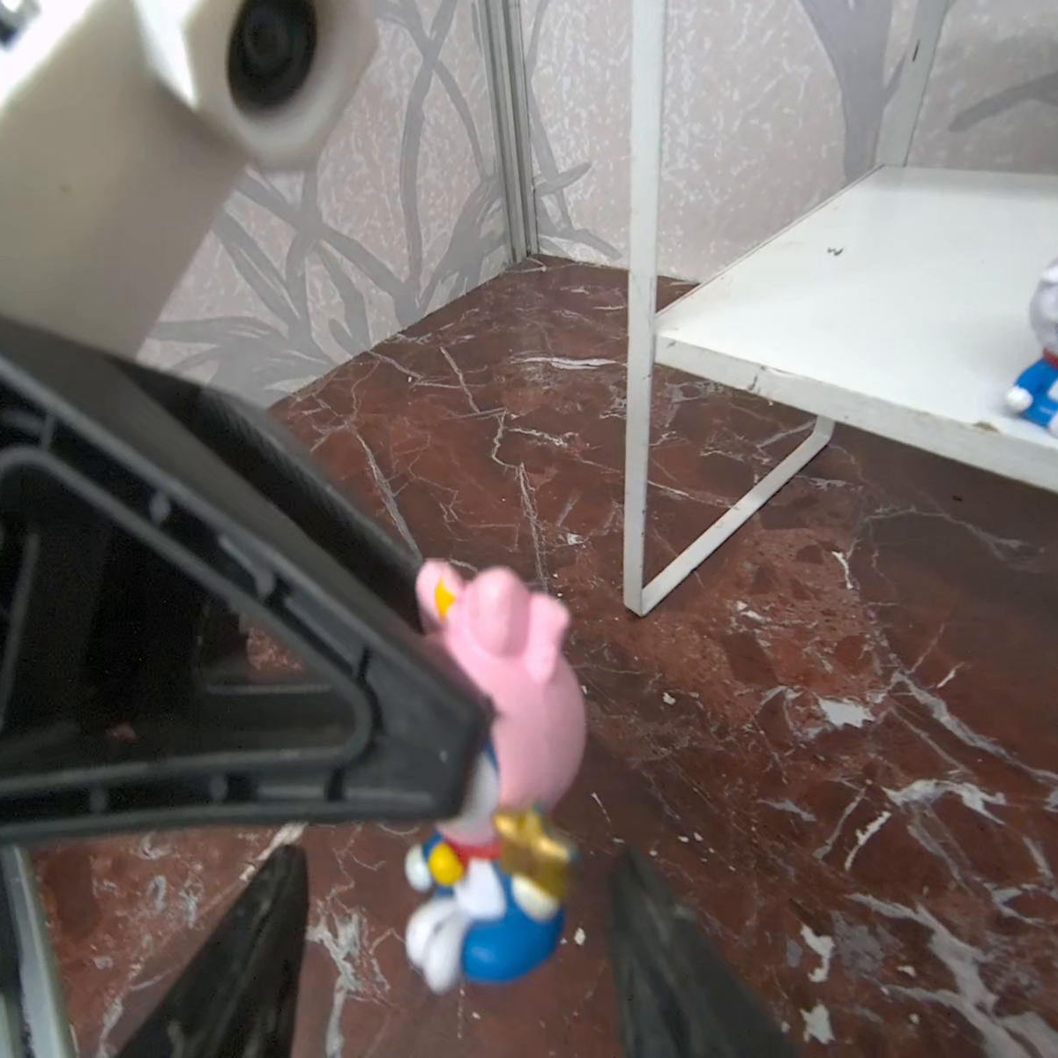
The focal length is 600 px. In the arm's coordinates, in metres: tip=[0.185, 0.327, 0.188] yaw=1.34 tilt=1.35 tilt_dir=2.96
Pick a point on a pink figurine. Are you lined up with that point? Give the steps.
Pink figurine: pixel (485, 931)
Going straight down, the gripper lands at: (442, 873)
Offset right in the picture ≈ 0.008 m
Offset up in the picture ≈ -0.012 m
Picture right, in the arm's axes = (cos(yaw), sin(yaw)) = (cos(1.34), sin(1.34)) = (0.229, 0.973)
Picture up, in the arm's axes = (-sin(yaw), cos(yaw)) = (-0.973, 0.229)
Move = offset right × picture right + offset up × picture up = 0.008 × (0.229, 0.973) + (-0.012) × (-0.973, 0.229) = (0.014, 0.005) m
Target = tip + move = (0.185, 0.327) + (0.014, 0.005) = (0.199, 0.332) m
Length of the move = √(0.014² + 0.005²) = 0.015 m
Lined up (within 0.02 m)? 0.015 < 0.02, so yes
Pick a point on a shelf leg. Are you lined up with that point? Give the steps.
Shelf leg: pixel (644, 597)
Going straight down, the gripper lands at: (442, 873)
Offset right in the picture ≈ 0.082 m
Offset up in the picture ≈ 0.204 m
Picture right, in the arm's axes = (cos(yaw), sin(yaw)) = (cos(1.34), sin(1.34)) = (0.229, 0.973)
Picture up, in the arm's axes = (-sin(yaw), cos(yaw)) = (-0.973, 0.229)
Move = offset right × picture right + offset up × picture up = 0.082 × (0.229, 0.973) + 0.204 × (-0.973, 0.229) = (-0.180, 0.127) m
Target = tip + move = (0.185, 0.327) + (-0.180, 0.127) = (0.005, 0.454) m
Length of the move = √((-0.180)² + 0.127²) = 0.220 m
Lined up (within 0.02 m)? 0.220 ≥ 0.02, so no
